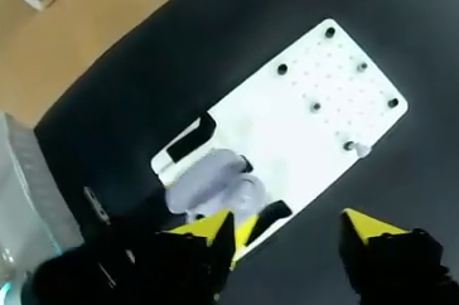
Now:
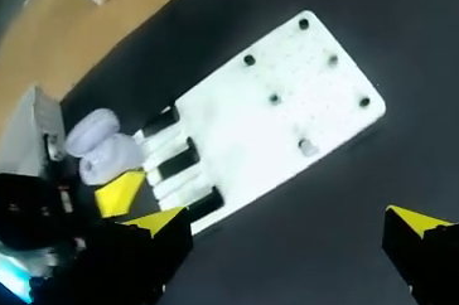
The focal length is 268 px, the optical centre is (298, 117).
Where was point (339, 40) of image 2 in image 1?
[363, 48]
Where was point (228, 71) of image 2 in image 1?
[261, 80]
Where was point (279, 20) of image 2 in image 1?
[302, 29]
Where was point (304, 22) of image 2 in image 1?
[331, 30]
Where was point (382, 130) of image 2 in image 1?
[405, 126]
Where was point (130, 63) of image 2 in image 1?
[128, 76]
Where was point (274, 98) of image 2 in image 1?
[315, 106]
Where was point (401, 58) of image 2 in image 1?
[412, 63]
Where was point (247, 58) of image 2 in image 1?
[281, 67]
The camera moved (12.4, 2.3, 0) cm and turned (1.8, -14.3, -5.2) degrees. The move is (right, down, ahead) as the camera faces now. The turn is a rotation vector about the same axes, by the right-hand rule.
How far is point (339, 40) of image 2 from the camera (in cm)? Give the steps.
Match in image 1: (363, 48)
Lens distortion: small
Corrected for the turn = (363, 48) rotated by (-1.8, 14.3, 5.2) degrees = (446, 60)
Disparity in x = 446 - 339 = 107 px
Pixels from centre = 446 - 298 = 148 px
Depth = (focal length * move right - pixels from centre * move ahead) / disparity = (268 * 12.4 - 148 * 0) / 107 = (3323.2 - 0) / 107 = 3323.2 / 107 = 31.1 cm
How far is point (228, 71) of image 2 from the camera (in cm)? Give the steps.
Match in image 1: (261, 80)
Lens distortion: small
Corrected for the turn = (261, 80) rotated by (-1.8, 14.3, 5.2) degrees = (331, 88)
Disparity in x = 331 - 228 = 103 px
Pixels from centre = 331 - 298 = 33 px
Depth = (focal length * move right - pixels from centre * move ahead) / disparity = (268 * 12.4 - 33 * 0) / 103 = (3323.2 - 0) / 103 = 3323.2 / 103 = 32.3 cm
